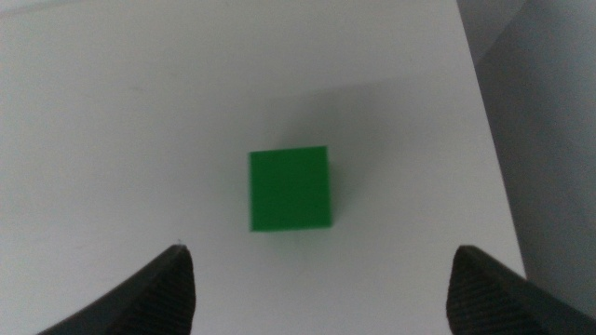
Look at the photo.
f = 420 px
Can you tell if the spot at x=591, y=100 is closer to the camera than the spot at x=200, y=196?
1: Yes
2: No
2

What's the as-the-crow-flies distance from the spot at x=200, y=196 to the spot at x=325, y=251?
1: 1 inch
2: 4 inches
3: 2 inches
2

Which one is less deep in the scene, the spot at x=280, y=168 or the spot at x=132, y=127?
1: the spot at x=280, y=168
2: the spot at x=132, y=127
1

